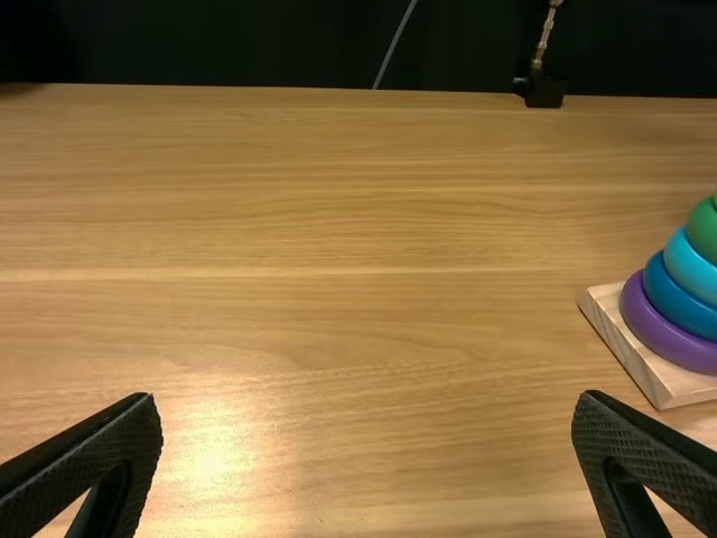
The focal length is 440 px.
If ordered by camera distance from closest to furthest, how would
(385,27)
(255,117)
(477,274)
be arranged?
(477,274), (255,117), (385,27)

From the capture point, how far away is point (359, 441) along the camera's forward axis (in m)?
0.220

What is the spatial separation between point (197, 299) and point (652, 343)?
0.900 feet

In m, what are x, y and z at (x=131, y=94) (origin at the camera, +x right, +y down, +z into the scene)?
(-0.283, -0.211, 0.533)

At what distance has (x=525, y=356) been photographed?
264 millimetres

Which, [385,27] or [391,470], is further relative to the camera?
[385,27]

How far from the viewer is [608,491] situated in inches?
2.75

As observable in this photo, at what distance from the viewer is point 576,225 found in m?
0.370

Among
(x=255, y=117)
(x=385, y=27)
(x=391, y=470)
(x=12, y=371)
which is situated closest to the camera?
(x=391, y=470)

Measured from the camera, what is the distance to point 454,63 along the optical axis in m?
0.569

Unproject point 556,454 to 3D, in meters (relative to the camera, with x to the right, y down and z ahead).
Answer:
(0.098, 0.095, 0.219)

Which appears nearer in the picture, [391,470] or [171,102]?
[391,470]

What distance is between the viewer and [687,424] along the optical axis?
0.771 ft

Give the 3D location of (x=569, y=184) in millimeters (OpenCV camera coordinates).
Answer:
(200, -80, 421)

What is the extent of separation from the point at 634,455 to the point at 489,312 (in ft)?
0.755

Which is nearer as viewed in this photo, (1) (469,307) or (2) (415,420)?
(2) (415,420)

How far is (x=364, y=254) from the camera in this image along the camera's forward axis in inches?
12.94

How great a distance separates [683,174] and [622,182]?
0.078 metres

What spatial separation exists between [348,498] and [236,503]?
5.0cm

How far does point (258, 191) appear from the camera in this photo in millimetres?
387

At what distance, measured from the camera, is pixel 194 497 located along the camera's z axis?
0.196 metres

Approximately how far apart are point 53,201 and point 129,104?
20.3cm

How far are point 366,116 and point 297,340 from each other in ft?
1.106
